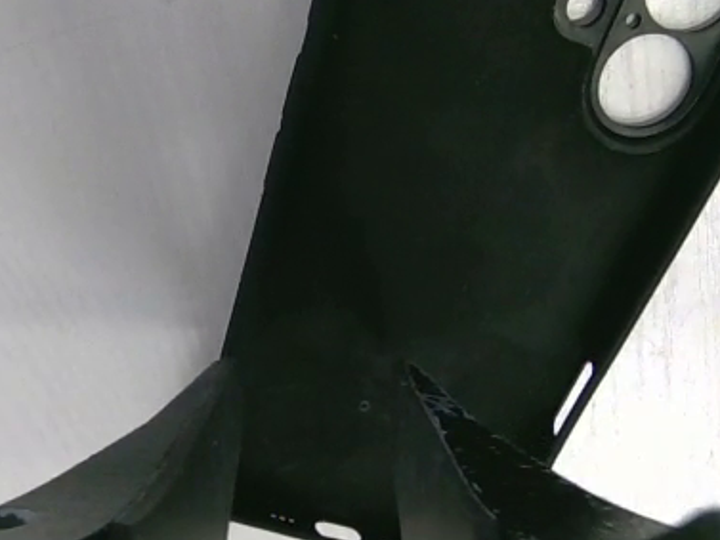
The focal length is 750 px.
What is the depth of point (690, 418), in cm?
17.1
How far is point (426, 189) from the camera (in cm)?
14.4
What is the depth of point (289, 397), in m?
0.170
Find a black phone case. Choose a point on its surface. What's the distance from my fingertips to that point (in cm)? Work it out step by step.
Where the fingertips would meet: at (313, 376), depth ≈ 14.9 cm
Black phone case: at (459, 229), depth ≈ 14.8 cm
Ahead = object depth − fingertip depth = 14.8 − 14.9 = -0.1 cm
Right of the fingertips ≈ 2.9 cm
Down from the fingertips ≈ -2.9 cm
Total distance = √(ahead² + right² + down²) = √((-0.1)² + 2.9² + (-2.9)²) = 4.1 cm
